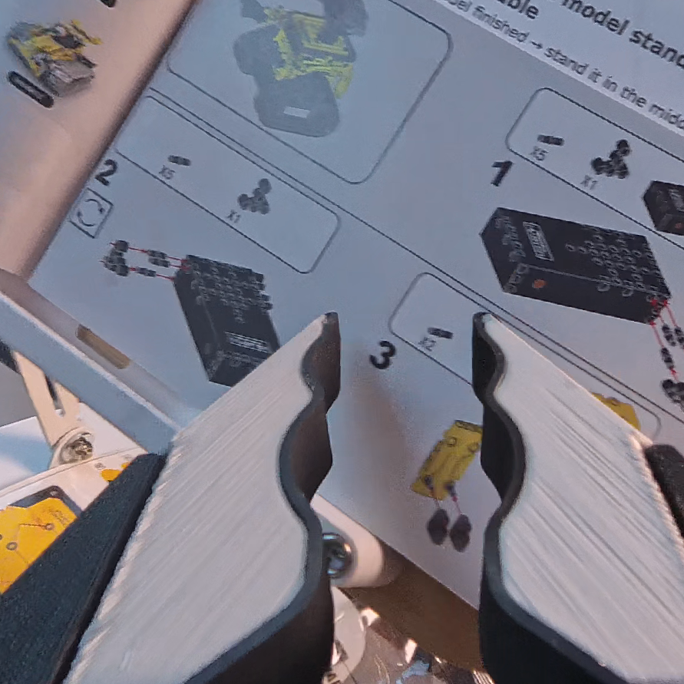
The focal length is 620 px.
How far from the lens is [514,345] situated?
0.12 meters

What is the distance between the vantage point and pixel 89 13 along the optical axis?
0.19 meters

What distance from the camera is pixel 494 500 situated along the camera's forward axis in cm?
14.9

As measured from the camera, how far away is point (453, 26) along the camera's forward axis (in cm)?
16.7

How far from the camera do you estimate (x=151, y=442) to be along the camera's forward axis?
165 millimetres

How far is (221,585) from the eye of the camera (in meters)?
0.07

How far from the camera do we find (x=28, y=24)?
0.19 meters

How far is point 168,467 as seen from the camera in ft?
0.30
